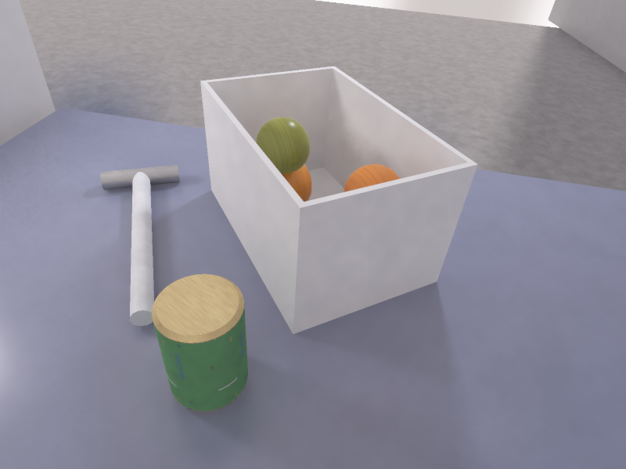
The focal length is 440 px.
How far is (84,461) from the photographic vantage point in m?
0.360

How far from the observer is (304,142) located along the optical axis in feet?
1.751

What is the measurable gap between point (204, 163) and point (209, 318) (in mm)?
441

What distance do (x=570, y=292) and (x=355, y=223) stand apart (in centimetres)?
32.9

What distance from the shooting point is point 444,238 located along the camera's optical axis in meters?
0.498

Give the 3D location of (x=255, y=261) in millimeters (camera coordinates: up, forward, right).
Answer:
(-33, 541, -71)

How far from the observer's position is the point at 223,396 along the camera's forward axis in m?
0.390

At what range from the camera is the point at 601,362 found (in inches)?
18.53

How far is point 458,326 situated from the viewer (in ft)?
1.629

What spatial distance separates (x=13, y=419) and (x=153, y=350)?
0.126 m

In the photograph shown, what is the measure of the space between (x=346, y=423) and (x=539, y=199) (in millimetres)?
516

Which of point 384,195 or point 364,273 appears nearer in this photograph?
point 384,195

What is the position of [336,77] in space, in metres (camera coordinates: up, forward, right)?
(0.228, 0.634, 0.034)

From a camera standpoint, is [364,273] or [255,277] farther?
[255,277]

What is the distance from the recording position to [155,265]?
540 mm

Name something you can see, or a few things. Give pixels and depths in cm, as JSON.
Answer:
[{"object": "hammer", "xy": [141, 232], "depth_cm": 54.8}, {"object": "can", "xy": [203, 340], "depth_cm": 33.2}]

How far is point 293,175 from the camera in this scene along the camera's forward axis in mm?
582

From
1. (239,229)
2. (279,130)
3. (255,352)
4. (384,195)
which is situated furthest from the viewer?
(239,229)
